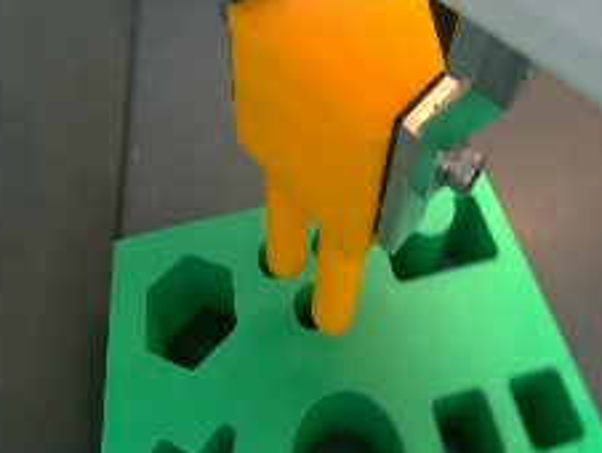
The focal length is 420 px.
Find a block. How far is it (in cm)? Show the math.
Pixel: (454, 371)
Opposite edges: (107, 374), (576, 374)
Size in pixels = 576 - 107 = 469 px
Physical size: about 23.3 cm
Depth = focal length * physical size / size in pixels = 420 * 23.3 / 469 = 20.9 cm
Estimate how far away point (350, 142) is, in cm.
12.3
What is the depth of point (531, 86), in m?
0.370
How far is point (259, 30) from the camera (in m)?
0.135
